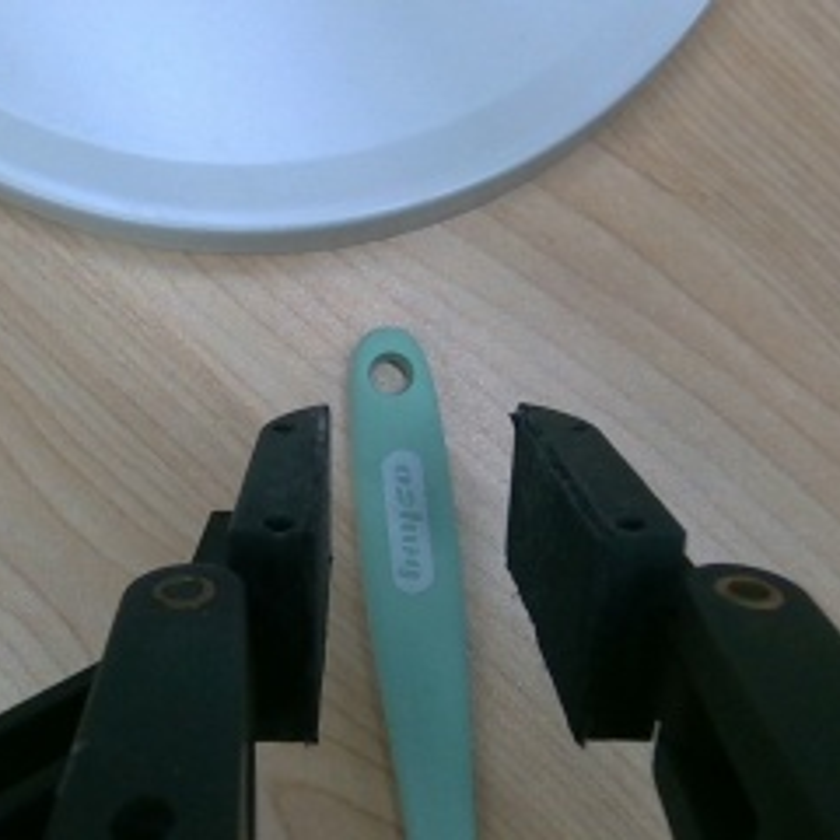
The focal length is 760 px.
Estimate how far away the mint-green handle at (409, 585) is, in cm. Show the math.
Real span ≈ 1.6 cm
Opposite edges: (369, 590), (459, 580)
Span in the image = sqrt((459 - 369)^2 + (590 - 580)^2) = 91 px
Distance from the camera = focal length * real span / span in the image = 760 * 1.6 / 91 = 13.4 cm
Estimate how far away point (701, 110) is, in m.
0.15
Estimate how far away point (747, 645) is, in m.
0.06
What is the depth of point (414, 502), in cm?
13.3
